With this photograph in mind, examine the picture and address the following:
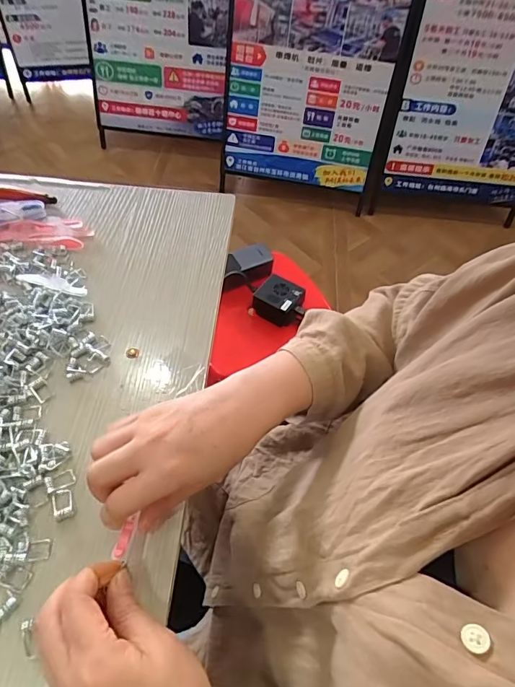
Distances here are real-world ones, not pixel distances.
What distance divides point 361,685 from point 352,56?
5.999 ft

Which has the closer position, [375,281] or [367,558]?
[367,558]

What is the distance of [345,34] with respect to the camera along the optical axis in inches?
60.49

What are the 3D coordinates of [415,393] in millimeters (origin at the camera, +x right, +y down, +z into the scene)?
(102, 32, 274)

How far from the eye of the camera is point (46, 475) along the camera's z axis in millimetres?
335

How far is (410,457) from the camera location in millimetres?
253

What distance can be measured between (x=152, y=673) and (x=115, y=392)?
0.222m

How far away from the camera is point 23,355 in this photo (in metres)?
0.400

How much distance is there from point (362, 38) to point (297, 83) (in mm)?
278

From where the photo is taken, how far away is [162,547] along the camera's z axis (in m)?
0.318

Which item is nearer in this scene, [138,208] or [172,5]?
[138,208]

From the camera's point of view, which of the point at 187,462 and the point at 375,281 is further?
the point at 375,281

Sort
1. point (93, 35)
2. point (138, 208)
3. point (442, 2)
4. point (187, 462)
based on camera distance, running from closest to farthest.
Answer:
point (187, 462) → point (138, 208) → point (442, 2) → point (93, 35)

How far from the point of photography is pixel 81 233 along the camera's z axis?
0.506m

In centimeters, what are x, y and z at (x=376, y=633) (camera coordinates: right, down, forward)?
(5.9, 14.4, 21.1)

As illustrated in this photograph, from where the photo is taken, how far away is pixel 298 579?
30.9cm

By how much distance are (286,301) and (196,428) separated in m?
0.503

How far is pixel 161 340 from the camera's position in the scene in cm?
42.6

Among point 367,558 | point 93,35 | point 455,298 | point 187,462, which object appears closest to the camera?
point 367,558

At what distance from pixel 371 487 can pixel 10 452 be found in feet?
0.925

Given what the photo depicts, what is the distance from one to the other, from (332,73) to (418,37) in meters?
0.317

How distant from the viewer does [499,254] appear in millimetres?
305

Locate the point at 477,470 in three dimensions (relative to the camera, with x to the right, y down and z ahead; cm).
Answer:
(10.9, 6.3, 21.0)
